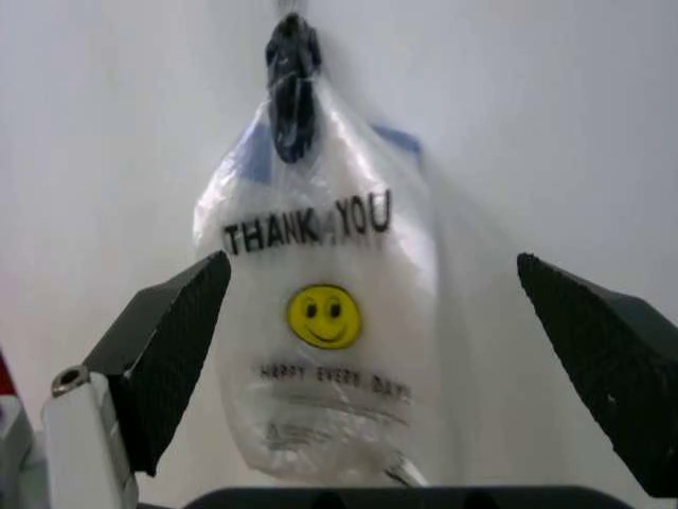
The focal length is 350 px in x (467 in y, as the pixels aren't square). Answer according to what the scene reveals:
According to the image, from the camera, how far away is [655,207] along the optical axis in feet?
1.087

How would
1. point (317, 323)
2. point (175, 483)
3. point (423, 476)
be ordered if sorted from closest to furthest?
point (423, 476) → point (317, 323) → point (175, 483)

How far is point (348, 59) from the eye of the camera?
383 millimetres

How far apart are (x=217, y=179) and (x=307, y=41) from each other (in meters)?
0.172

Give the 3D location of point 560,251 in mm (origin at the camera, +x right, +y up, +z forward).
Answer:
(241, 5, 365)

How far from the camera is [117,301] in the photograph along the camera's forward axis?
58.7cm

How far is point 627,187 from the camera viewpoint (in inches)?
13.14

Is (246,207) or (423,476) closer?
(423,476)

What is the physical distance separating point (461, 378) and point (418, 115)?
0.244 meters

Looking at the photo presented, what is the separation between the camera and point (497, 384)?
418 millimetres

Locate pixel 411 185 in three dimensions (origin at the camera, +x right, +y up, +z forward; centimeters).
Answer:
(7.3, 5.2, 32.9)

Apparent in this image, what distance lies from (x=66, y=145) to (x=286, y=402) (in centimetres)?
46.2

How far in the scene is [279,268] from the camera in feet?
1.428

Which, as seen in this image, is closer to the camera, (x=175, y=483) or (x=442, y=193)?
(x=442, y=193)

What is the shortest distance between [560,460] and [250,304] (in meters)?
0.413

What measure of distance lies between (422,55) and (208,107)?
27.3cm

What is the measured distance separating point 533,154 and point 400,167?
0.459 ft

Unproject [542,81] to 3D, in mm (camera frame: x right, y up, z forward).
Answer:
(203, 130, 334)

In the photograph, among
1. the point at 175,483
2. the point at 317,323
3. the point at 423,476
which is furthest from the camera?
the point at 175,483

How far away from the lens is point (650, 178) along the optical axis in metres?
0.327

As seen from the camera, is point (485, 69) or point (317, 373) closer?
point (485, 69)

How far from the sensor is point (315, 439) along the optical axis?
17.78 inches

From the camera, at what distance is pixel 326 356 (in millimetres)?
424
